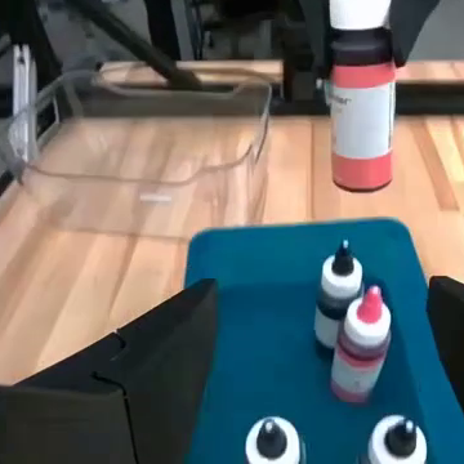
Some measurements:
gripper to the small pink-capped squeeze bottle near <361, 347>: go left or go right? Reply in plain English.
From the hand's current position, the small pink-capped squeeze bottle near <361, 347> is to the right.
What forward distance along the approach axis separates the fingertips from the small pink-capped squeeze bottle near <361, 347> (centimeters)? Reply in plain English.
The forward distance from the fingertips along the gripper's pointing direction to the small pink-capped squeeze bottle near <361, 347> is 12.1 centimeters.
